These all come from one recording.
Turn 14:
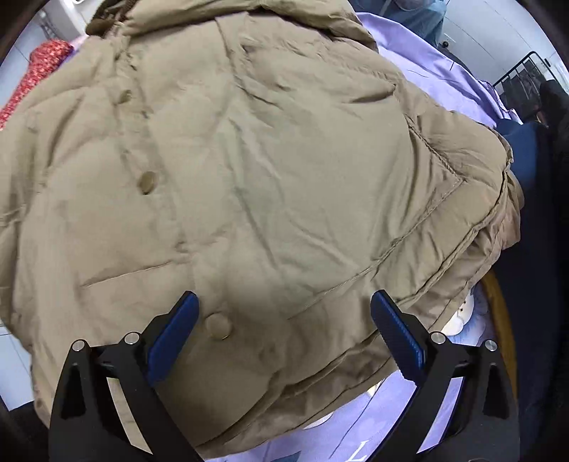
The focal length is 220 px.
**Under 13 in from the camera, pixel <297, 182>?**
yes

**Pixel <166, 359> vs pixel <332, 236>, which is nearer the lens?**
pixel <166, 359>

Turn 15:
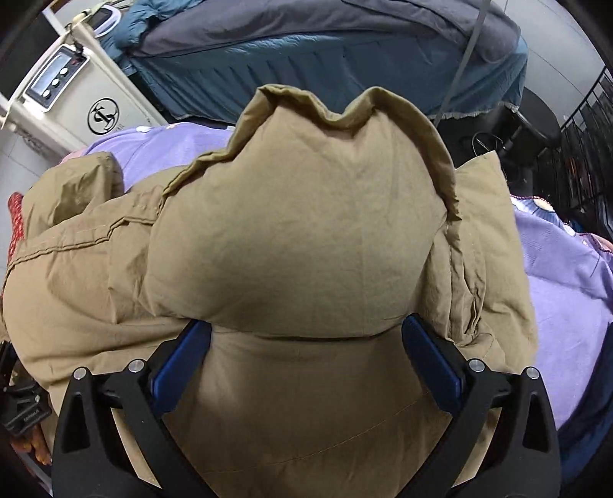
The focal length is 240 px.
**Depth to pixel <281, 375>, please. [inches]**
3.8 in

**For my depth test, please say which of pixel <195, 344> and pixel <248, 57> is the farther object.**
pixel <248, 57>

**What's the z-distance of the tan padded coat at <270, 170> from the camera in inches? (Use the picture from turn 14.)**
5.5 in

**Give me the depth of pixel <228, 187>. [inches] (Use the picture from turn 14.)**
5.3 in

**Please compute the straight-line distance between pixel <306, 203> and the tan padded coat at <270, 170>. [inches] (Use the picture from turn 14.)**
1.3 in

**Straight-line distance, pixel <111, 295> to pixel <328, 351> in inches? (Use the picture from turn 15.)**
4.4 in

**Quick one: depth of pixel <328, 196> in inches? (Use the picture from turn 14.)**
5.6 in

